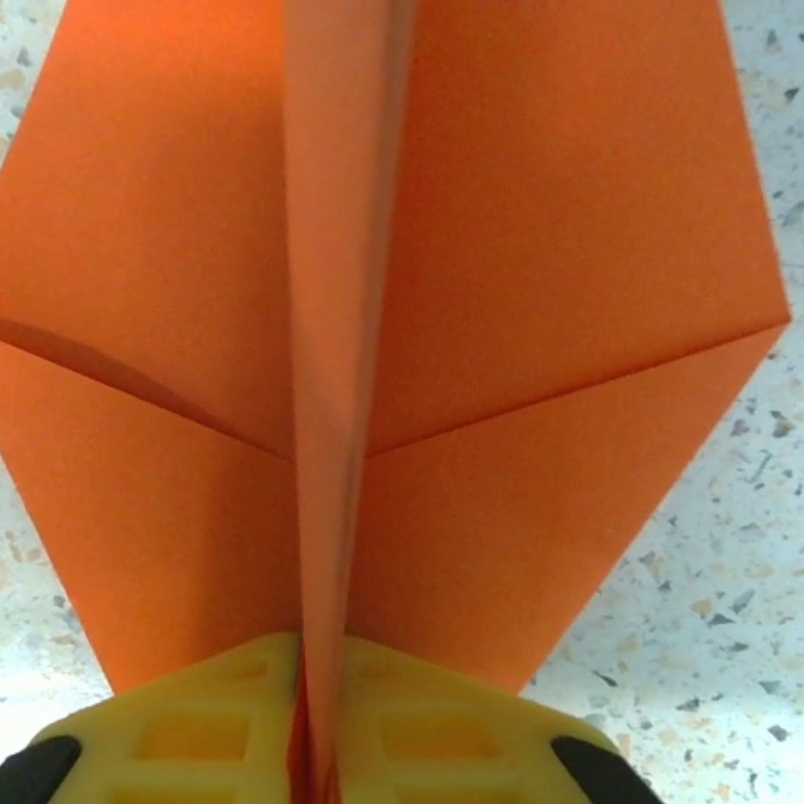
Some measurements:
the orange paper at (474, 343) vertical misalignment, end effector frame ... 45 millimetres up
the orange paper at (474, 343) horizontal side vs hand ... Right
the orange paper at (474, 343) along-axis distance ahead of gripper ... 8 millimetres
